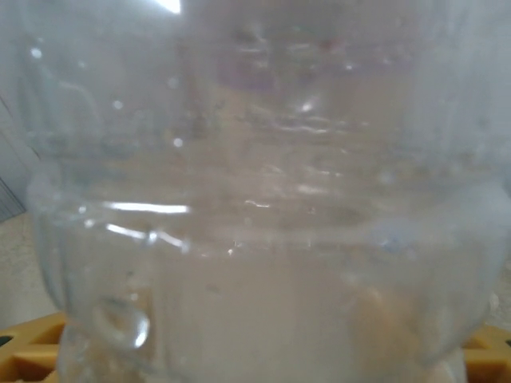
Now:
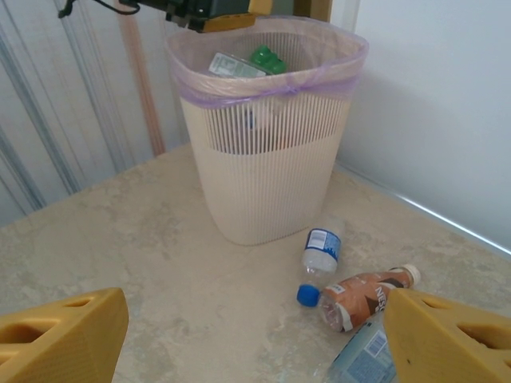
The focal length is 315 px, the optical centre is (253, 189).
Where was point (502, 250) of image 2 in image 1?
out of view
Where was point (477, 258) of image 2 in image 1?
out of view
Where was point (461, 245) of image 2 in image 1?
out of view
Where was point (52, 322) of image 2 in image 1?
on the gripper
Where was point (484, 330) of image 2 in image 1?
on the gripper
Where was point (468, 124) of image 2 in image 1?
out of view
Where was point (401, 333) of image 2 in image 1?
on the gripper
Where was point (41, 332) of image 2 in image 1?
on the gripper
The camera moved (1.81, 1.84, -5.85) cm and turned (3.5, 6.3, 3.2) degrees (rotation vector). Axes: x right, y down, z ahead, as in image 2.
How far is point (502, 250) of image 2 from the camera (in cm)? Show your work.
In image 1: out of view, so can't triangulate
Estimated depth ≈ 53.4 cm
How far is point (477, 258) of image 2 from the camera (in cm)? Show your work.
In image 1: out of view, so can't triangulate
Estimated depth ≈ 51.9 cm
